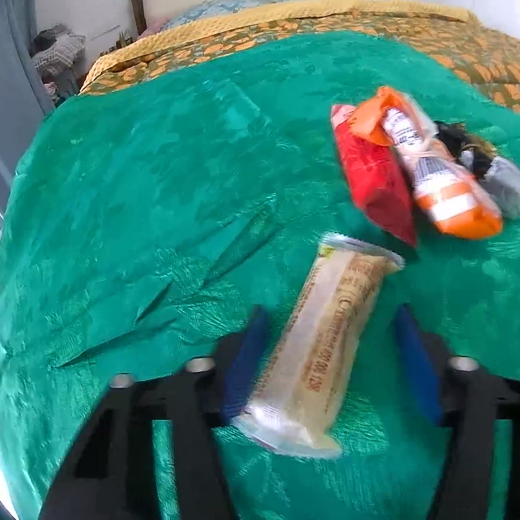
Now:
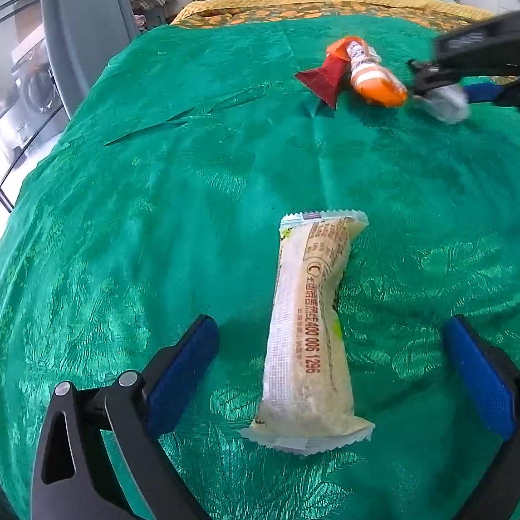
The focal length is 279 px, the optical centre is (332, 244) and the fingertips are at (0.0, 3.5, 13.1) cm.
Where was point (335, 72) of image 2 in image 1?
[398, 182]
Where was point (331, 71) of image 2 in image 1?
[395, 182]
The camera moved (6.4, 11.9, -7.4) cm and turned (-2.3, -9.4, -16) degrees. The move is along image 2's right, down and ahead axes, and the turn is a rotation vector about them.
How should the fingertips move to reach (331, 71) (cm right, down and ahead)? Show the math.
In image 1: (395, 182)
Lens distortion: large, but it has little effect on this depth
With the camera's turn undone = (395, 182) rotated by (2.3, 9.4, 16) degrees = (463, 194)
Parallax in x = 463 - 331 = 132 px
Pixels from centre = 463 - 332 = 131 px
Depth = (focal length · move right - pixels from centre · move ahead) / parallax = (279 · 6.4 - 131 · (-7.4)) / 132 = (1785.6 - (-969.4)) / 132 = 2755 / 132 = 20.9 cm
Right of the camera ≈ -0.1 cm
Down from the camera ≈ -15.2 cm
From the fingertips = (right, down, depth) - fingertips = (-0.1, -15.2, 20.9) - (0.0, 3.5, 13.1) = (-0.1, -18.7, 7.8) cm
Between the fingers? no
